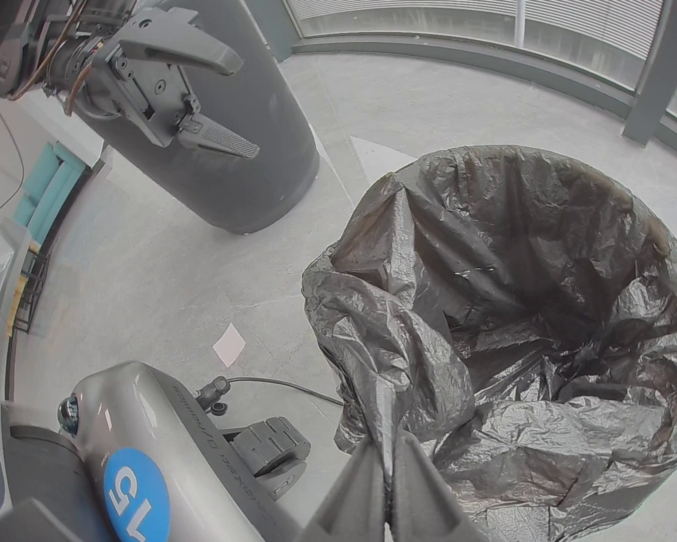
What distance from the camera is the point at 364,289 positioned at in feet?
0.29

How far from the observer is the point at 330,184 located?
55.3 cm

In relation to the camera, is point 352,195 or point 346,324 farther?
point 352,195

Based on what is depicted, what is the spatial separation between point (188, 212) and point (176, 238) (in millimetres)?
89

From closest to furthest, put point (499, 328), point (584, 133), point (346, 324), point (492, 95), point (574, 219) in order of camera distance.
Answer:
1. point (346, 324)
2. point (574, 219)
3. point (499, 328)
4. point (584, 133)
5. point (492, 95)

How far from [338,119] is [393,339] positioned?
738mm

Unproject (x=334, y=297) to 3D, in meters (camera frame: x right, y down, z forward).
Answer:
(-0.002, 0.009, 0.094)

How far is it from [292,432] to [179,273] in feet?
1.75

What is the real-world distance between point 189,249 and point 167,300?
14.1 cm

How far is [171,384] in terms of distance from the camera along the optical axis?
0.25 metres

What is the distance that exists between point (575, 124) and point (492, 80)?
0.875ft

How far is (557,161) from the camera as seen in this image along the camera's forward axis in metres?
0.11

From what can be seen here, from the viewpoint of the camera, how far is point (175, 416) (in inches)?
7.92

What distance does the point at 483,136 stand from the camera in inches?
18.31

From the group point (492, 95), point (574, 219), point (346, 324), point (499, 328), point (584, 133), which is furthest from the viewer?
point (492, 95)

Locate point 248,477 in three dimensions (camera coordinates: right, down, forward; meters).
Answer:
(-0.092, 0.186, 0.194)

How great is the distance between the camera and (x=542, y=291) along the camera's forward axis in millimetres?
148

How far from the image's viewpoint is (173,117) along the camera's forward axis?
0.19 m

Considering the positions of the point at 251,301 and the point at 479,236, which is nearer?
the point at 479,236

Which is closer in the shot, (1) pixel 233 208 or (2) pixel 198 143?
(2) pixel 198 143

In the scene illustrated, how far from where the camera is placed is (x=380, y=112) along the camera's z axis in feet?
2.03

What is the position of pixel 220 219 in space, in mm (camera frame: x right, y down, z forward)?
(-248, -109, 529)

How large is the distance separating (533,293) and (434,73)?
79.5 cm
